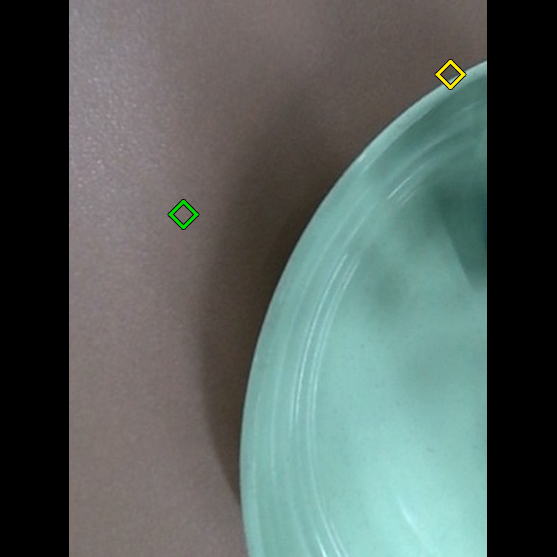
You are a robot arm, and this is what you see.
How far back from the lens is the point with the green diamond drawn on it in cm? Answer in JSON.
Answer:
{"value_cm": 15}
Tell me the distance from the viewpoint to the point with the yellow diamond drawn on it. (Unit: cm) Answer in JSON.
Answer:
{"value_cm": 16}
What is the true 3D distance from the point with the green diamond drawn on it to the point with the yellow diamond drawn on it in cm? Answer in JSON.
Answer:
{"value_cm": 8}
